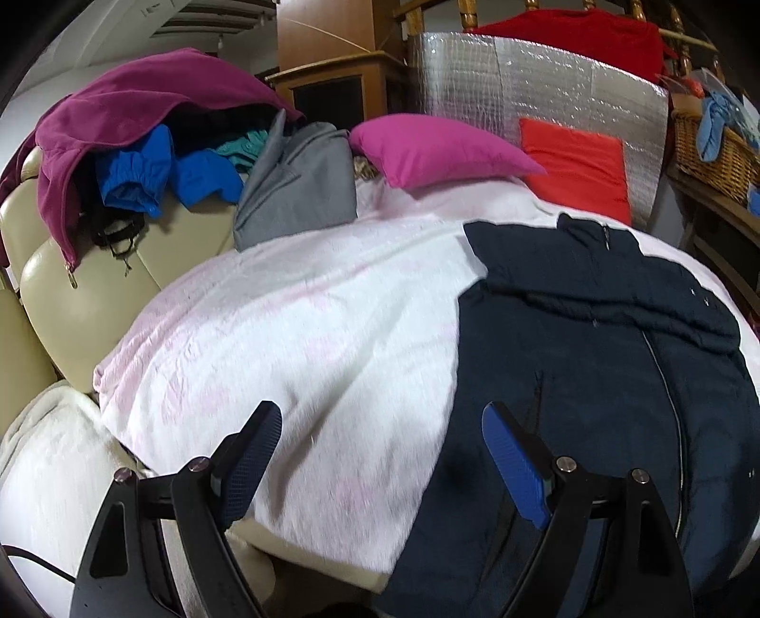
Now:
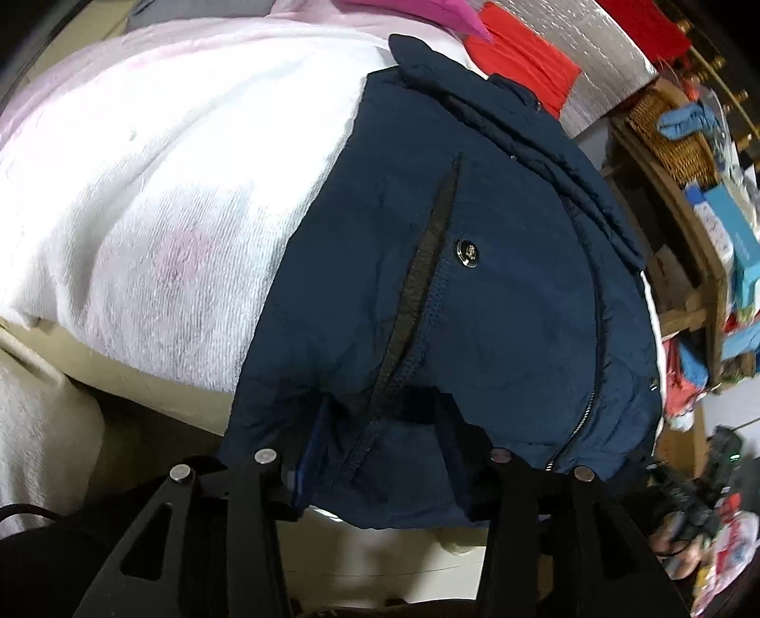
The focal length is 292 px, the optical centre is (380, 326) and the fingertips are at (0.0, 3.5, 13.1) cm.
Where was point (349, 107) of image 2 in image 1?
[450, 347]
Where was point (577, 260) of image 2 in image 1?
[659, 414]
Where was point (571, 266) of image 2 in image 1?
[652, 424]
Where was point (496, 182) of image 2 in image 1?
[573, 384]
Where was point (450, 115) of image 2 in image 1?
[532, 311]
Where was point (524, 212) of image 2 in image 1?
[600, 403]
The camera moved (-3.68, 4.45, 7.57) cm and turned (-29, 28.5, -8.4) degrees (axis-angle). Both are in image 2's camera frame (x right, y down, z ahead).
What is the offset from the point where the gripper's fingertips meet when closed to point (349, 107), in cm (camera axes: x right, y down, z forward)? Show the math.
Match in image 1: (450, 347)
Lens distortion: too large to triangulate
Depth by eye ≈ 17.3 cm
Right of the camera ≈ -2.3 cm
Down from the camera ≈ -16.4 cm
Offset = (right, down, depth) − fingertips = (-2.3, -16.4, 17.3) − (0.0, 3.5, 13.1) = (-2.3, -19.9, 4.2) cm
Between the fingers? no
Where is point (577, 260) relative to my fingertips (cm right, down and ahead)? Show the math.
Match in image 1: (659, 414)
Lens distortion: too large to triangulate
Depth by eye ≈ 19.5 cm
Right of the camera ≈ 16.1 cm
Down from the camera ≈ -5.4 cm
Offset = (right, down, depth) − fingertips = (16.1, -5.4, 19.5) − (0.0, 3.5, 13.1) = (16.1, -8.9, 6.4) cm
Between the fingers? no
